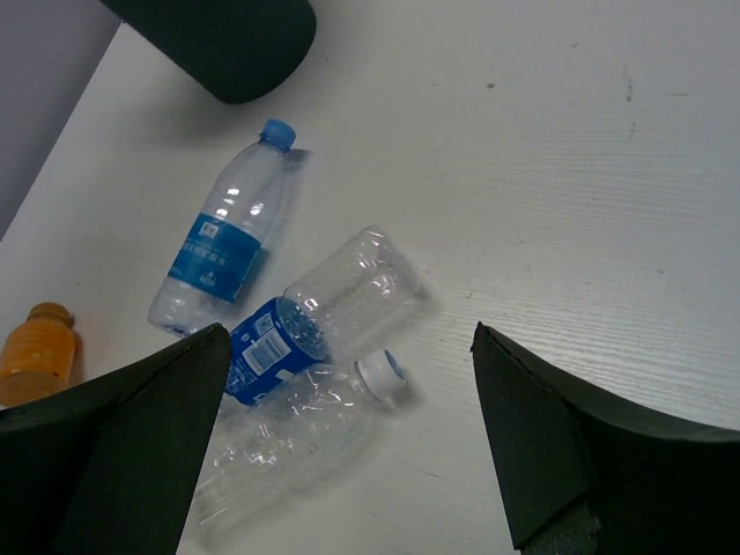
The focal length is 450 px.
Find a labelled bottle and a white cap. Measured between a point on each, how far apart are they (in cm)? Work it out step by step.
Labelled bottle: pixel (235, 224), depth ≈ 40.7 cm
White cap: pixel (378, 369), depth ≈ 30.5 cm
Gap in the image plane ≈ 16.9 cm
Depth gap = 40.7 - 30.5 = 10.2 cm
Distance = √(gap in the image plane² + depth gap²) = √(16.9² + 10.2²) = 19.7 cm
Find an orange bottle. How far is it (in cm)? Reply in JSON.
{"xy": [37, 357], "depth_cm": 45.7}
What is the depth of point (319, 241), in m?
0.419
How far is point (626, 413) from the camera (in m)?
0.078
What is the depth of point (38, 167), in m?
0.755
